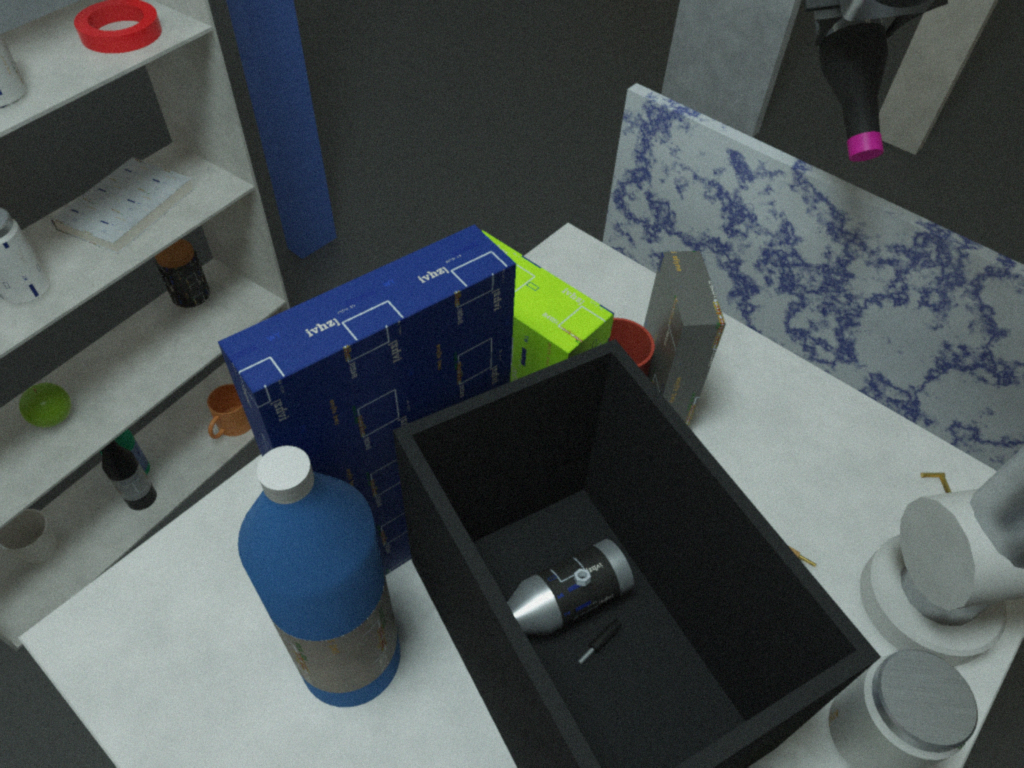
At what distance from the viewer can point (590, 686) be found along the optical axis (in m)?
0.684

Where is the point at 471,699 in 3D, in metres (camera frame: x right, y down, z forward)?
(-0.035, 0.273, 0.677)

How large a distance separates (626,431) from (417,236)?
161.1 cm

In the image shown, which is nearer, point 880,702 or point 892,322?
point 880,702

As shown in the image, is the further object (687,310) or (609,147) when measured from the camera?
(609,147)

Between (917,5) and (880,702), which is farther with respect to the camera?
(917,5)

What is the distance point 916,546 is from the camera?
0.666m

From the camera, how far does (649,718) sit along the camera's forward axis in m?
0.669

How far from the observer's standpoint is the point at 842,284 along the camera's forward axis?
980 mm

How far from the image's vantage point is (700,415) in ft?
2.882

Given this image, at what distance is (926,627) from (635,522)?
0.889ft

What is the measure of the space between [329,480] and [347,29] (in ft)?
9.119

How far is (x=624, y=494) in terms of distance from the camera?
72.2cm

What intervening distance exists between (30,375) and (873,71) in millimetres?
1844

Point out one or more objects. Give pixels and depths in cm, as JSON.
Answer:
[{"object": "box", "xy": [378, 365], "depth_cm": 52.6}]

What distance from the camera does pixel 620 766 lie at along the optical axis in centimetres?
64.5

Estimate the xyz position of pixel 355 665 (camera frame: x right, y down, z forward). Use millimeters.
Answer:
(-120, 216, 601)

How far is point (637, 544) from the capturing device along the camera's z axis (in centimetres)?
73.7
